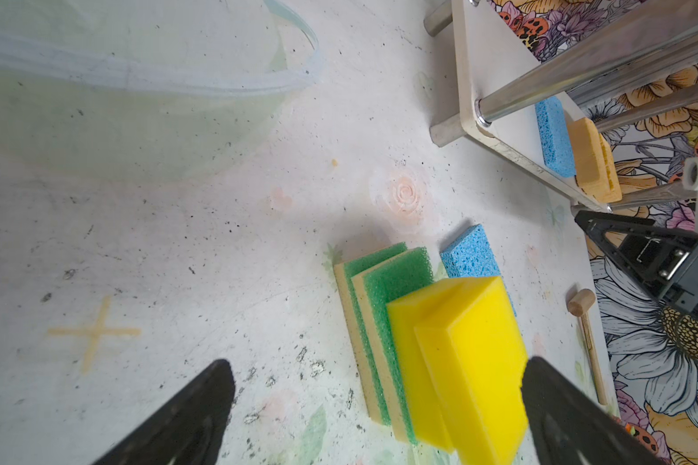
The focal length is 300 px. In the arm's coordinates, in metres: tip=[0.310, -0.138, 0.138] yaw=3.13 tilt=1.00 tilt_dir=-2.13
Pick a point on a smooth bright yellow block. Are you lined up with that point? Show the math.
Smooth bright yellow block: pixel (468, 335)
Spot straight below the gripper: (248, 349)
Error right in the image ≈ 0.089 m
Error up in the image ≈ 0.008 m
Image right, in the arm's axes = (cos(yaw), sin(yaw)) = (cos(3.13), sin(3.13)) = (-1.000, 0.012)
Image up, in the arm's axes = (-sin(yaw), cos(yaw)) = (-0.012, -1.000)
Move = error right × image right + error up × image up = 0.089 × (-1.000, 0.012) + 0.008 × (-0.012, -1.000) = (-0.089, -0.007) m
New position = tip + move = (0.310, -0.138) + (-0.089, -0.007) = (0.221, -0.145) m
Distance to move = √((-0.089)² + (-0.007)²) = 0.089 m
Lined up (within 0.02 m)? 0.089 ≥ 0.02, so no
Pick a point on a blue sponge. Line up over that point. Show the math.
Blue sponge: pixel (556, 148)
Spot straight below the gripper: (248, 349)
Error right in the image ≈ 0.358 m
Error up in the image ≈ 0.225 m
Image right, in the arm's axes = (cos(yaw), sin(yaw)) = (cos(3.13), sin(3.13)) = (-1.000, 0.012)
Image up, in the arm's axes = (-sin(yaw), cos(yaw)) = (-0.012, -1.000)
Move = error right × image right + error up × image up = 0.358 × (-1.000, 0.012) + 0.225 × (-0.012, -1.000) = (-0.361, -0.221) m
New position = tip + move = (0.310, -0.138) + (-0.361, -0.221) = (-0.051, -0.359) m
Distance to move = √((-0.361)² + (-0.221)²) = 0.423 m
Already lined up (within 0.02 m)? 0.423 ≥ 0.02, so no
